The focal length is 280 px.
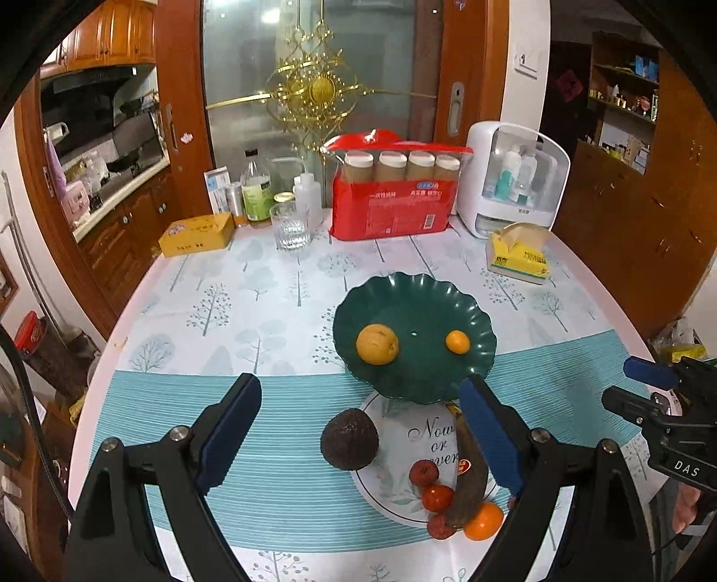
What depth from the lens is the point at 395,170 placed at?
1.591 ft

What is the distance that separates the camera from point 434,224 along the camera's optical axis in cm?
61.2

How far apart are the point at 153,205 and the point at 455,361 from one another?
75.84 inches

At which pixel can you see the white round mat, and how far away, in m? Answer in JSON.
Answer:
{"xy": [403, 439], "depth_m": 0.294}

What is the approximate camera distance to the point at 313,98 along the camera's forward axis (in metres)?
0.530

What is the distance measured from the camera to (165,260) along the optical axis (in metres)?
0.551

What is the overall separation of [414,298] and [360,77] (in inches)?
21.93

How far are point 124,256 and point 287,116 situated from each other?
1.248 m

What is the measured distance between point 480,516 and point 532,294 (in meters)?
0.440

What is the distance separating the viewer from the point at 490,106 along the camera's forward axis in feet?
1.761

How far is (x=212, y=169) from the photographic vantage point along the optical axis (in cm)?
60.2

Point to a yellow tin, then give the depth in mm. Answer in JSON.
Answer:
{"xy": [197, 235], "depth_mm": 543}

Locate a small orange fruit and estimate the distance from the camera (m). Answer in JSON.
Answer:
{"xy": [457, 343], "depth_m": 0.363}

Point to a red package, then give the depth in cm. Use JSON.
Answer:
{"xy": [390, 211], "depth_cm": 54.8}

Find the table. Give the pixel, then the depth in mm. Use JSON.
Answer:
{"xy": [224, 314], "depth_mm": 431}

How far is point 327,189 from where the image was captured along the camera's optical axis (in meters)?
0.707

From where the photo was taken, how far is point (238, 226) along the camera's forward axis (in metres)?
0.649

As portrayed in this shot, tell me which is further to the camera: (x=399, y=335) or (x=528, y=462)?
(x=399, y=335)

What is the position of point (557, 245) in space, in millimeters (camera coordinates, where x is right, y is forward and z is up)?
(596, 645, 173)

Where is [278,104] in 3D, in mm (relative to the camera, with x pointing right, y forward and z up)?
(-194, 535, 498)

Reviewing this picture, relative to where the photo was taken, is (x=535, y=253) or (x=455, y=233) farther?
(x=455, y=233)

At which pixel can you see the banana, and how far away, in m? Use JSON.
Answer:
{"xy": [470, 477], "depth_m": 0.221}

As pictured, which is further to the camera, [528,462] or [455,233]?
[455,233]
